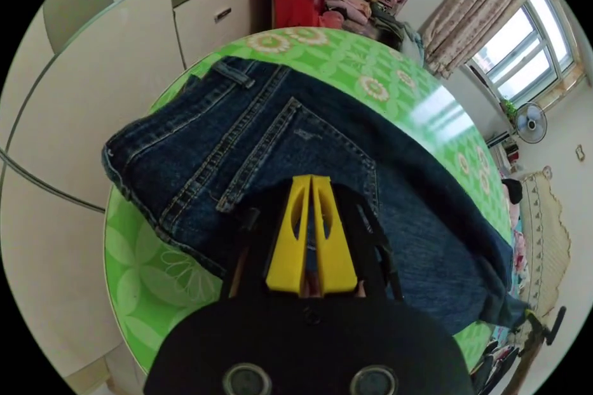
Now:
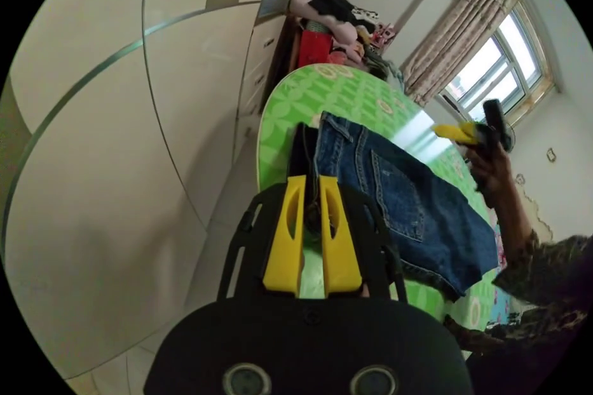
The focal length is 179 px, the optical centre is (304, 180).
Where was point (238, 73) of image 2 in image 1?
[175, 64]
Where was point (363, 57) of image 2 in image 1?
[370, 17]
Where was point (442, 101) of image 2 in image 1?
[468, 73]
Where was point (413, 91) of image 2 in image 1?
[435, 59]
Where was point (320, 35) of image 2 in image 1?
out of view
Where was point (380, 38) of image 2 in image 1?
out of view
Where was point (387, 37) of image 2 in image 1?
out of view
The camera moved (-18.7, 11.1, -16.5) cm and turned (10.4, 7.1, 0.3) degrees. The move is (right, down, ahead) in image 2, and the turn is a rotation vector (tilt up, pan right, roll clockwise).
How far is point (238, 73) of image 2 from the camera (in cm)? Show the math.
Same point in image 1: (175, 64)
Lens distortion: too large to triangulate
Depth by eye ≈ 53.6 cm
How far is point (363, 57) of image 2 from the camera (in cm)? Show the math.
Same point in image 1: (370, 17)
Lens distortion: too large to triangulate
Depth by eye ≈ 135.9 cm
